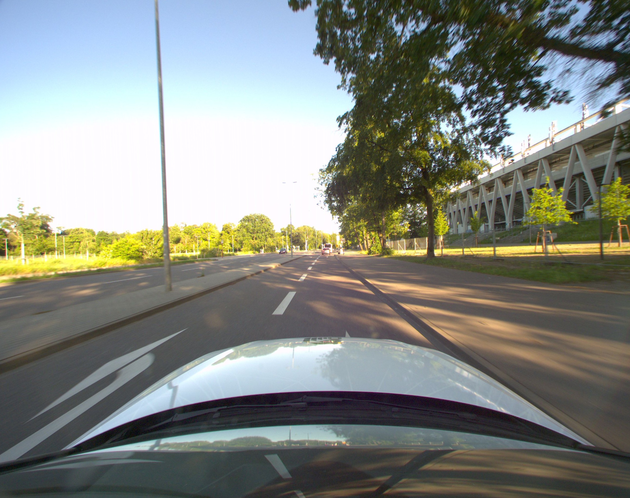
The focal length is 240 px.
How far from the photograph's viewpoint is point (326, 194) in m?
16.3

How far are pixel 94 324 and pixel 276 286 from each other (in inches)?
222

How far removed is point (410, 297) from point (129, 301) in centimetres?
772

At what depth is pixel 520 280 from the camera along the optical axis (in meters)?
7.65

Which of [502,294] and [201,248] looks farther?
[201,248]

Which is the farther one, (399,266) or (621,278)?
(399,266)

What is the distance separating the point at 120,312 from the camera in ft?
17.5

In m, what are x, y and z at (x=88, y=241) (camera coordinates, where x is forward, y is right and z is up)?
(58.80, -57.65, 1.56)

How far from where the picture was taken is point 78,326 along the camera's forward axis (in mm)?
4415

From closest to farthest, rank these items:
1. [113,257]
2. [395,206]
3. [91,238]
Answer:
[395,206] < [113,257] < [91,238]

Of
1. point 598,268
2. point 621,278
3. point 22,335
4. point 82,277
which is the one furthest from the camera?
point 82,277

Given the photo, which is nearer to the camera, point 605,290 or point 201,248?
point 605,290

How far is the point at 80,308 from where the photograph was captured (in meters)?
5.71

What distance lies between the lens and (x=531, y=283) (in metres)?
7.12

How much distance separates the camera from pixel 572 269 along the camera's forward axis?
8854 mm

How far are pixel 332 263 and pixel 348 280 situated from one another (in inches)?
509

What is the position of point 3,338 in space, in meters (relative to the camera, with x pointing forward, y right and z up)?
(3.83, -5.14, -1.45)

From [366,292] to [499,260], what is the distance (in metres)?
10.9

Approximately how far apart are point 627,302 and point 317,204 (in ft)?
100

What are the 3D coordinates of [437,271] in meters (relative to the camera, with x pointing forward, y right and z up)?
(11.49, 5.75, -1.13)

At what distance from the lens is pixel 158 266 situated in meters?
20.6

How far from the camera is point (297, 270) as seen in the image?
53.1 feet

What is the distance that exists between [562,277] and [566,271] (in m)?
1.01
